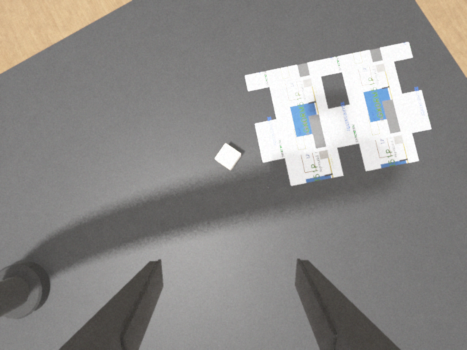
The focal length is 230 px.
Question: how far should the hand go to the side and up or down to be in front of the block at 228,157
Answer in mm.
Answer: Left by 2 millimeters, up by 4 millimeters

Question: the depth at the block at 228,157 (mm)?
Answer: 374 millimeters

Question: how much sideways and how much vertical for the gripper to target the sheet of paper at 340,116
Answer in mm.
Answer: Right by 196 millimeters, up by 69 millimeters

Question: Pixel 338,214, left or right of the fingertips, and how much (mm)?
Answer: Right by 186 millimeters

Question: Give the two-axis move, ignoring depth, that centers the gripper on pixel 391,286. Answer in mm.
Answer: Right by 270 millimeters, down by 208 millimeters

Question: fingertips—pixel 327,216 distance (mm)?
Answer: 335 millimeters

